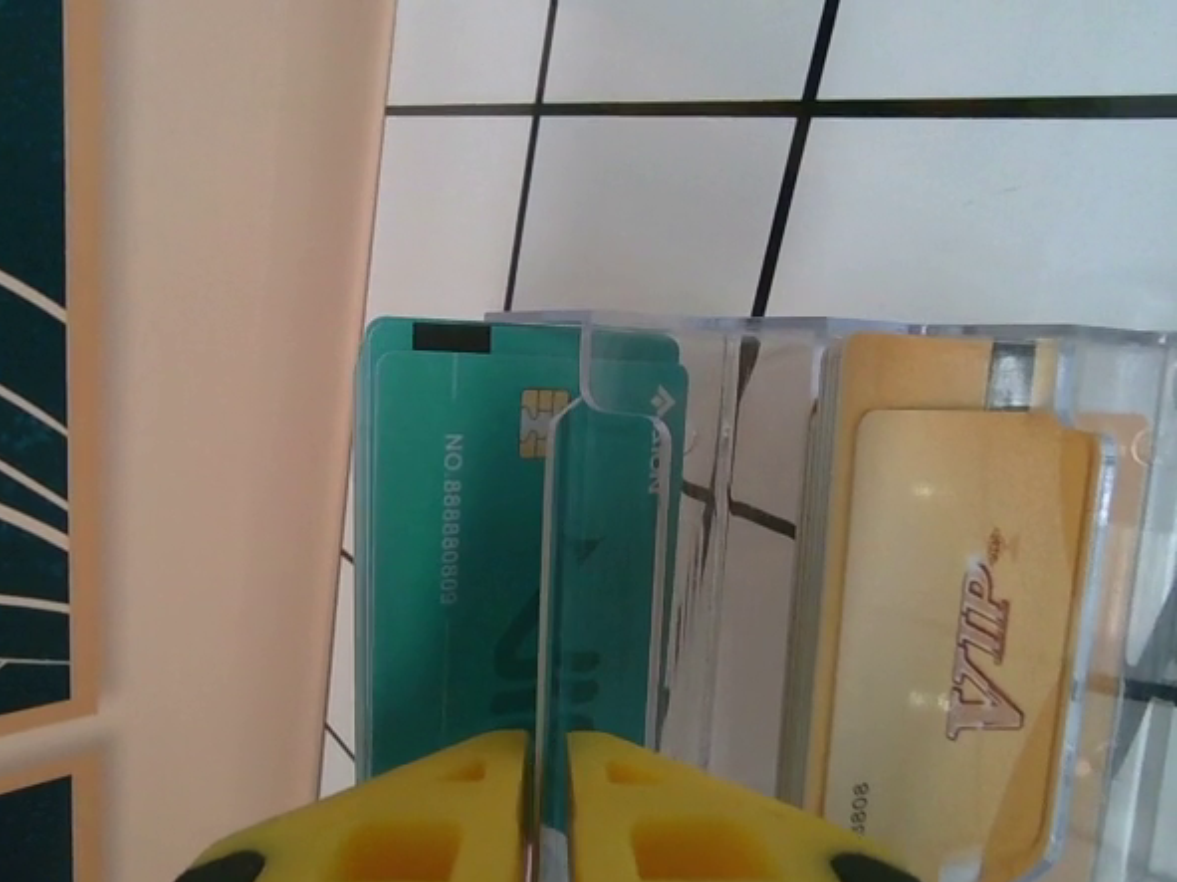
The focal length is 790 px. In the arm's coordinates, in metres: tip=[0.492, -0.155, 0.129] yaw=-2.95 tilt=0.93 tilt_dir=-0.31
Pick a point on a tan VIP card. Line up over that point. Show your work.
Tan VIP card: at (958, 638)
Where the gripper would land: (960, 615)
Error right in the picture ≈ 0.021 m
Error up in the picture ≈ 0.008 m (measured parallel to the ground, though from here the point appears below the landing spot)
Picture right, in the arm's axes = (cos(yaw), sin(yaw)) = (cos(-2.95), sin(-2.95)) = (-0.982, -0.190)
Picture up, in the arm's axes = (-sin(yaw), cos(yaw)) = (0.190, -0.982)
Move = error right × picture right + error up × picture up = 0.021 × (-0.982, -0.190) + 0.008 × (0.190, -0.982) = (-0.019, -0.012) m
Target = tip + move = (0.492, -0.155) + (-0.019, -0.012) = (0.473, -0.167) m
Length of the move = √((-0.019)² + (-0.012)²) = 0.022 m
Lined up before moving (within 0.02 m)? 0.022 ≥ 0.02, so no
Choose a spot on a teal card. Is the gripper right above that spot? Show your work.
Teal card: at (453, 578)
Where the gripper would land: (960, 615)
Error right in the picture ≈ -0.032 m
Error up in the picture ≈ 0.017 m
Picture right, in the arm's axes = (cos(yaw), sin(yaw)) = (cos(-2.95), sin(-2.95)) = (-0.982, -0.190)
Picture up, in the arm's axes = (-sin(yaw), cos(yaw)) = (0.190, -0.982)
Move = error right × picture right + error up × picture up = -0.032 × (-0.982, -0.190) + 0.017 × (0.190, -0.982) = (0.035, -0.011) m
Target = tip + move = (0.492, -0.155) + (0.035, -0.011) = (0.527, -0.166) m
Length of the move = √(0.035² + (-0.011)²) = 0.037 m
Lined up (within 0.02 m)? 0.037 ≥ 0.02, so no
